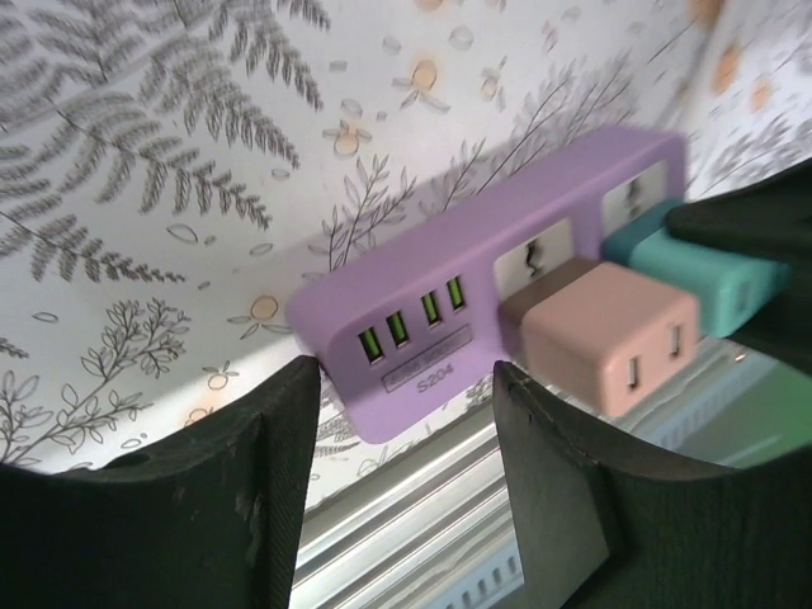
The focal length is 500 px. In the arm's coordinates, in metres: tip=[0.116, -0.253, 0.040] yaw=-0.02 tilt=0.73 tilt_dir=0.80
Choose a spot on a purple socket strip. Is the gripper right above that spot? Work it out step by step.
Purple socket strip: at (420, 343)
Where the gripper would land: (401, 364)
Gap right in the image ≈ 0.007 m
Gap up in the image ≈ 0.006 m
Image right, in the arm's axes = (cos(yaw), sin(yaw)) = (cos(-0.02), sin(-0.02)) = (1.000, -0.020)
Image up, in the arm's axes = (-sin(yaw), cos(yaw)) = (0.020, 1.000)
Move = gap right × image right + gap up × image up = 0.007 × (1.000, -0.020) + 0.006 × (0.020, 1.000) = (0.007, 0.006) m
Target = tip + move = (0.116, -0.253) + (0.007, 0.006) = (0.123, -0.247) m
Distance to move = √(0.007² + 0.006²) = 0.009 m
Lined up (within 0.02 m)? 0.009 < 0.02, so yes
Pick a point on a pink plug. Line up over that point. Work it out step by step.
Pink plug: at (596, 331)
Where the gripper would land: (401, 364)
Gap right in the image ≈ 0.042 m
Gap up in the image ≈ 0.015 m
Image right, in the arm's axes = (cos(yaw), sin(yaw)) = (cos(-0.02), sin(-0.02)) = (1.000, -0.020)
Image up, in the arm's axes = (-sin(yaw), cos(yaw)) = (0.020, 1.000)
Move = gap right × image right + gap up × image up = 0.042 × (1.000, -0.020) + 0.015 × (0.020, 1.000) = (0.042, 0.014) m
Target = tip + move = (0.116, -0.253) + (0.042, 0.014) = (0.158, -0.239) m
Distance to move = √(0.042² + 0.014²) = 0.044 m
Lined up before moving (within 0.02 m)? 0.044 ≥ 0.02, so no
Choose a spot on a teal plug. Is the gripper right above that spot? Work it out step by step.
Teal plug: at (690, 274)
Where the gripper would land: (401, 364)
Gap right in the image ≈ 0.082 m
Gap up in the image ≈ 0.026 m
Image right, in the arm's axes = (cos(yaw), sin(yaw)) = (cos(-0.02), sin(-0.02)) = (1.000, -0.020)
Image up, in the arm's axes = (-sin(yaw), cos(yaw)) = (0.020, 1.000)
Move = gap right × image right + gap up × image up = 0.082 × (1.000, -0.020) + 0.026 × (0.020, 1.000) = (0.083, 0.024) m
Target = tip + move = (0.116, -0.253) + (0.083, 0.024) = (0.199, -0.229) m
Distance to move = √(0.083² + 0.024²) = 0.086 m
Lined up (within 0.02 m)? 0.086 ≥ 0.02, so no
